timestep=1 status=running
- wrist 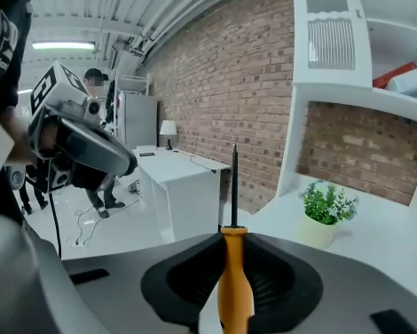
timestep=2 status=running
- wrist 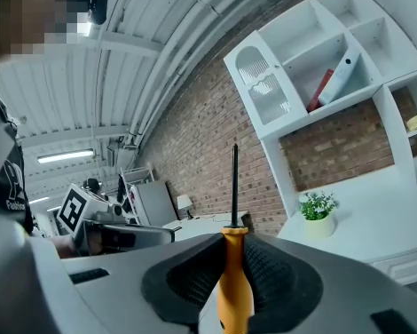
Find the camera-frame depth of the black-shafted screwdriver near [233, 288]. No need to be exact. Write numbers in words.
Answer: Nine centimetres.
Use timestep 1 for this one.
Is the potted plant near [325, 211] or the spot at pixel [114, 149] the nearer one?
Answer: The spot at pixel [114, 149].
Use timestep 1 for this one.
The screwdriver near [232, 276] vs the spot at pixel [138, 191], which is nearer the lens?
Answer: The screwdriver near [232, 276].
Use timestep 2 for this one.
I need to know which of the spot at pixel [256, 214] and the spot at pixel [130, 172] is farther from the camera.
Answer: The spot at pixel [130, 172].
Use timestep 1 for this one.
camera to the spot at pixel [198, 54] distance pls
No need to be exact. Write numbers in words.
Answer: One hundred twenty-seven centimetres.
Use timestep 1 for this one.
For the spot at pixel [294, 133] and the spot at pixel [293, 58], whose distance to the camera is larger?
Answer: The spot at pixel [293, 58].
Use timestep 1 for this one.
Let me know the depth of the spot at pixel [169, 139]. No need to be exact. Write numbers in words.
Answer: One hundred seventy-four centimetres.
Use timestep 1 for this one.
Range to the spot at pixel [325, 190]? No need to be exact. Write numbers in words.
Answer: Twenty-five centimetres.
